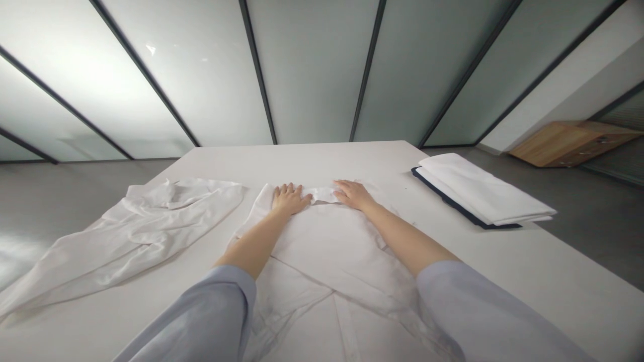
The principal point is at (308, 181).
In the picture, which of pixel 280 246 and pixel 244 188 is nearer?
pixel 280 246

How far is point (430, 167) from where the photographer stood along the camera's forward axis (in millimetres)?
534

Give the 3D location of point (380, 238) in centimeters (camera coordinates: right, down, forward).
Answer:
(17.4, 18.2, 37.8)

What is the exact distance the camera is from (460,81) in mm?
1526

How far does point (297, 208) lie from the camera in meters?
0.447

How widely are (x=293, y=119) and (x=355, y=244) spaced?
6.128 ft

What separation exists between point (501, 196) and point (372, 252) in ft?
1.281

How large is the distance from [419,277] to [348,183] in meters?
0.322

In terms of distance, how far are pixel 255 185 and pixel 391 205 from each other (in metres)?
0.485

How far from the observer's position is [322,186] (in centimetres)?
53.6

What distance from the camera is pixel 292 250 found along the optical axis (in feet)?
1.168

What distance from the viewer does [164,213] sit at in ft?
1.441

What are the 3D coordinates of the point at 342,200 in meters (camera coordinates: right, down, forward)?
(0.101, 0.071, 0.463)

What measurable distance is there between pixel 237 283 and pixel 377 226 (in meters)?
0.322

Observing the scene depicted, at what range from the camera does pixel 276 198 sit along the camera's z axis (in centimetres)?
48.2

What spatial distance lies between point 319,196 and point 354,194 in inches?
4.21

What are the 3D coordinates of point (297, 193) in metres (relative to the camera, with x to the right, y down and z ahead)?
(-0.034, 0.049, 0.498)

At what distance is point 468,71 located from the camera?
1.458m

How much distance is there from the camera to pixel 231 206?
1.585 feet
